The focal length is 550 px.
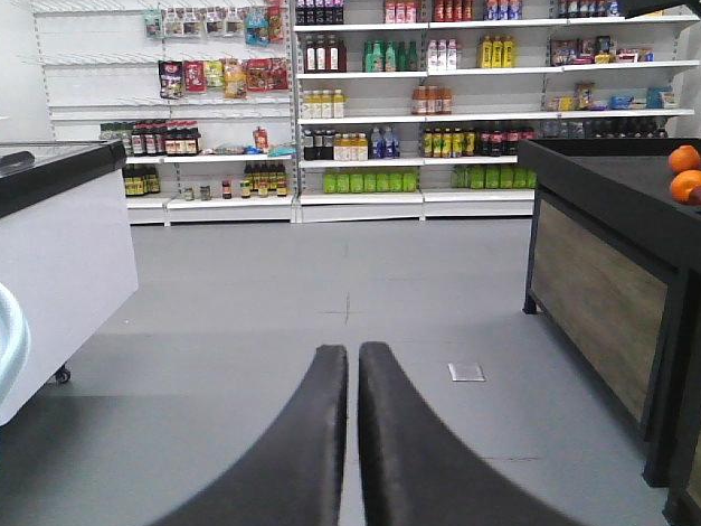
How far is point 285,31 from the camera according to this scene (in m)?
3.887

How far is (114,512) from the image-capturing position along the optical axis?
1.396 meters

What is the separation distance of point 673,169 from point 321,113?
8.018ft

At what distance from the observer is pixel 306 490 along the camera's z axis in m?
0.067

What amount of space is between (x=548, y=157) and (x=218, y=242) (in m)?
2.269

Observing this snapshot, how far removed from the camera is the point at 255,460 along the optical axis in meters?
0.075

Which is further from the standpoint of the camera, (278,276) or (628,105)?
(628,105)

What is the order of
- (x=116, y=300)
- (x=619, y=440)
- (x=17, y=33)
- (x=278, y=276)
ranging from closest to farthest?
(x=619, y=440)
(x=116, y=300)
(x=278, y=276)
(x=17, y=33)

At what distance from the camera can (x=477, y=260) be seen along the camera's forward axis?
3124mm

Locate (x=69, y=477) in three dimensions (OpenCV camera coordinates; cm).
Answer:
(-75.6, 57.7, 151.6)

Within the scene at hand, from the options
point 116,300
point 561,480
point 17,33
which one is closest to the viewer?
point 561,480

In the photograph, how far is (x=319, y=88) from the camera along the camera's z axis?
398.2 cm

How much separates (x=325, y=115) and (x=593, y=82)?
1.941 meters

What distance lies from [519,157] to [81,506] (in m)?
1.898

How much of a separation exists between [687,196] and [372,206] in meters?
2.585

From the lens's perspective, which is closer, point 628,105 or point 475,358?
point 475,358

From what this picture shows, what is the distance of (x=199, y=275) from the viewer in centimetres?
296.7

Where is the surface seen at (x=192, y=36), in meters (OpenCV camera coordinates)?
(-1.119, -1.608, 3.891)

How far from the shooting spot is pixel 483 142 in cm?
394.2

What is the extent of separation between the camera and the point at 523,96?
13.203 feet

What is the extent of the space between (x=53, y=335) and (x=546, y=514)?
1542 mm

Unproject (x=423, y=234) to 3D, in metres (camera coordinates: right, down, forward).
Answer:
(0.472, -0.186, 3.607)

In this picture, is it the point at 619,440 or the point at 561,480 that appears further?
the point at 619,440
